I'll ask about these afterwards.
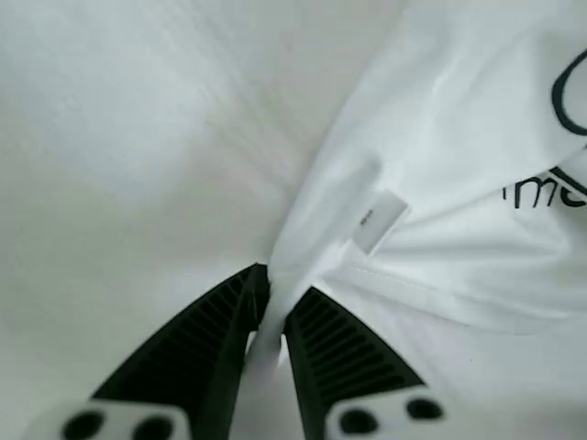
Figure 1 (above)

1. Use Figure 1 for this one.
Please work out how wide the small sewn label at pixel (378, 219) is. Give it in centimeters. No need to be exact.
It's about 1 cm across.
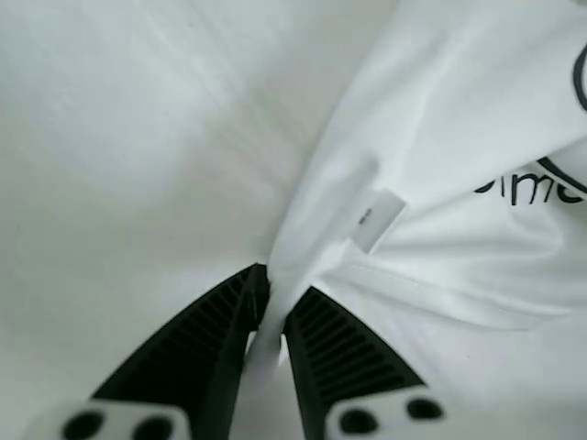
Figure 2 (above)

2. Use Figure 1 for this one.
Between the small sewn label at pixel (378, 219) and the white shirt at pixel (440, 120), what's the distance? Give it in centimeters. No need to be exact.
Around 4 cm.
